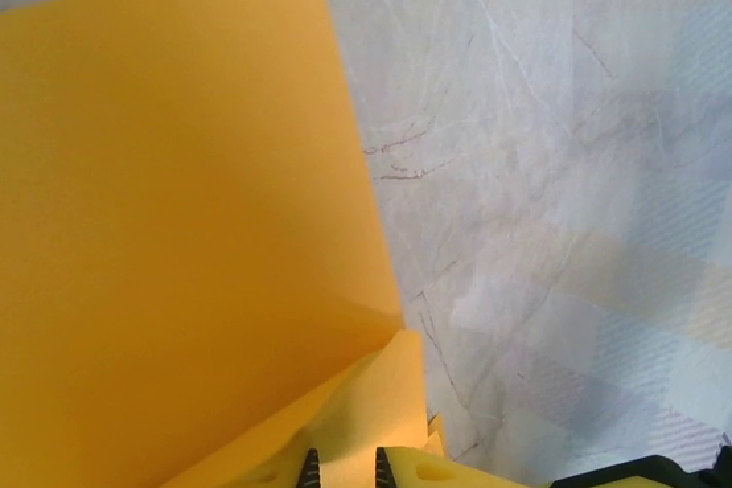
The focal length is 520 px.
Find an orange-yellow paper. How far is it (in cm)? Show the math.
Location: (157, 259)
Opposite edges: (62, 0), (177, 475)
Apparent size = √((177 - 62)² + (475 - 0)²) = 489 px
Physical size ≈ 6.1 cm
Distance = focal length · physical size / apparent size = 520 · 6.1 / 489 = 6.5 cm
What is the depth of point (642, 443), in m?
0.275
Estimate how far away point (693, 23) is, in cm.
15.5
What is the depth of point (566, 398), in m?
0.174
